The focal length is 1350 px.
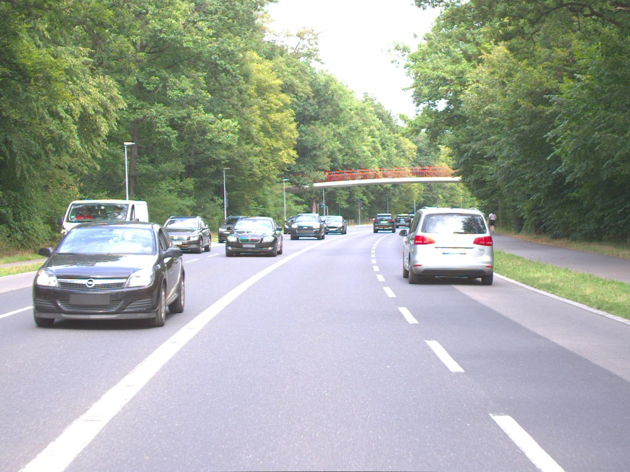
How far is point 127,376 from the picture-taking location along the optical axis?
41.8 feet

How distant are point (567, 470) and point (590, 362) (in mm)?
6240

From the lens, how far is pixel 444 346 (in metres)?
15.8

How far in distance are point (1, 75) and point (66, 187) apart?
22.4m

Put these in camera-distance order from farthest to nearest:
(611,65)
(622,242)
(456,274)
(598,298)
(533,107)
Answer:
(533,107), (622,242), (611,65), (456,274), (598,298)

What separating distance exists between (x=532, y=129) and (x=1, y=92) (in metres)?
21.7

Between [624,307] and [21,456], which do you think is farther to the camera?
[624,307]

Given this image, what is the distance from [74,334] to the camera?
680 inches

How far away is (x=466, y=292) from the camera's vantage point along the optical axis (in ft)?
88.1

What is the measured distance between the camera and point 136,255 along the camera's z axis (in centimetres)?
1924

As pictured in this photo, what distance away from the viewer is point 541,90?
2136 inches

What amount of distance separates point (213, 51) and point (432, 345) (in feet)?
198

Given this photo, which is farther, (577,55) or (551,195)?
(551,195)

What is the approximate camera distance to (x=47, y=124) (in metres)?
49.6

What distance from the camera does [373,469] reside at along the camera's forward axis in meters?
8.17

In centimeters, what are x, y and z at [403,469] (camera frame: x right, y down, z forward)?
(54, 140, 818)

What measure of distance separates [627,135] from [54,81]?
2150 cm

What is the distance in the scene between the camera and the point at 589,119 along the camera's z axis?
4673 centimetres

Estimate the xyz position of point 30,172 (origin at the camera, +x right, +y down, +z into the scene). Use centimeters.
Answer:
(-1166, -257, 5524)

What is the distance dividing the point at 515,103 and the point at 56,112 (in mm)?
19133

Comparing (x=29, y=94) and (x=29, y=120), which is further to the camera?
(x=29, y=94)

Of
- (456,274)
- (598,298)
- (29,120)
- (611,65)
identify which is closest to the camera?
(598,298)

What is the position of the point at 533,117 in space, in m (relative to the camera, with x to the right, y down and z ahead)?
(9.09, -4.93, 56.16)
